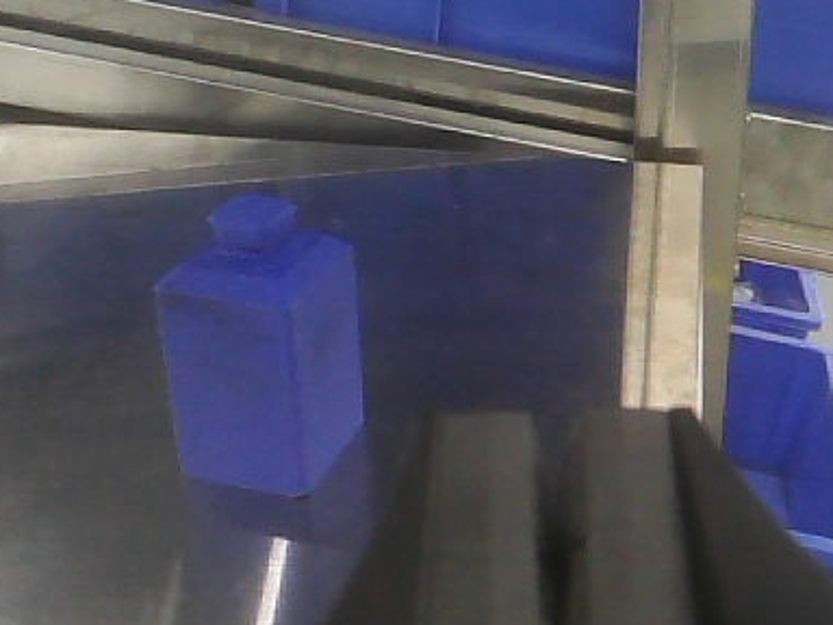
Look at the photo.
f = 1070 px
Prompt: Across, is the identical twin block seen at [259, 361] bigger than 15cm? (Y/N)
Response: N

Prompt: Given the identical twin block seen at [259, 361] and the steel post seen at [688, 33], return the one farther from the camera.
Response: steel post

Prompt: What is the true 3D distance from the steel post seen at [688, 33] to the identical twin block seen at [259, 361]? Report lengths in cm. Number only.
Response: 34.2

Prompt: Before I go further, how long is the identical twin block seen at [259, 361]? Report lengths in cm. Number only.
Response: 9.5

